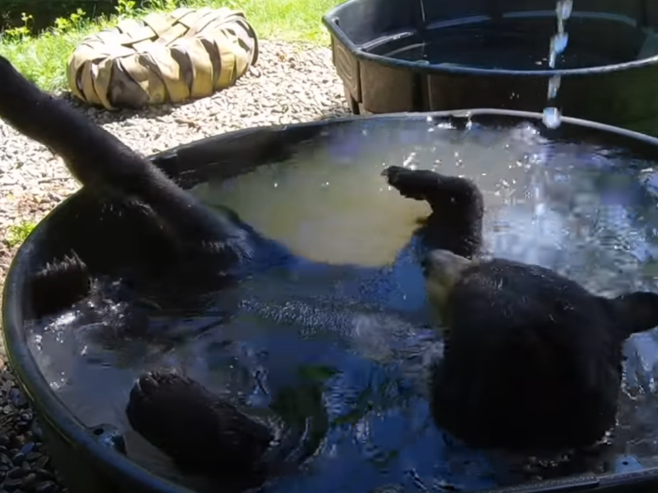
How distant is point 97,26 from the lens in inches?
305

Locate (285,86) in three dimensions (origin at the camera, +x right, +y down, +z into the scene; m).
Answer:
(-0.27, -0.98, 5.63)

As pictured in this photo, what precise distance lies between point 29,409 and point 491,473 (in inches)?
65.0

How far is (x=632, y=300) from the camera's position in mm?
2076

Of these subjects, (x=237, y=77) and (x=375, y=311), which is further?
(x=237, y=77)

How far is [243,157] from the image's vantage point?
3.07m

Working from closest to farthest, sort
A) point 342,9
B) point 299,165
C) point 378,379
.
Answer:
1. point 378,379
2. point 299,165
3. point 342,9

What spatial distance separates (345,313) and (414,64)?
1310 mm

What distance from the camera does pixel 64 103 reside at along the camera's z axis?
252 cm

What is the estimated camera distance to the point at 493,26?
4856 millimetres

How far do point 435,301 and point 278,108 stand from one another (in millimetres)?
3076

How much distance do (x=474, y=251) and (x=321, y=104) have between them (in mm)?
2784

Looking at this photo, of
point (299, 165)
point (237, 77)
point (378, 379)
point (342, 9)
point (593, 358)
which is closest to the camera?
point (593, 358)

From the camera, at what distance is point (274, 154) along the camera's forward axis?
3113mm

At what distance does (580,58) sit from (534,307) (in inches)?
113

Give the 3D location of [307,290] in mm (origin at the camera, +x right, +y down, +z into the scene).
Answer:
(-61, 127, 2677)

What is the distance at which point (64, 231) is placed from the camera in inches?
100

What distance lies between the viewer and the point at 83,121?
2475 millimetres

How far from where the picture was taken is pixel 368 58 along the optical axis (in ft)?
12.0

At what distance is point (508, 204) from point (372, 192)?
445 millimetres

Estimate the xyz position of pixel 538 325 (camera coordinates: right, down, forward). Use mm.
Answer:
(443, 167, 1962)

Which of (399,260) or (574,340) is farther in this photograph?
(399,260)

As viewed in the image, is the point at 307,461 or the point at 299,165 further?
the point at 299,165
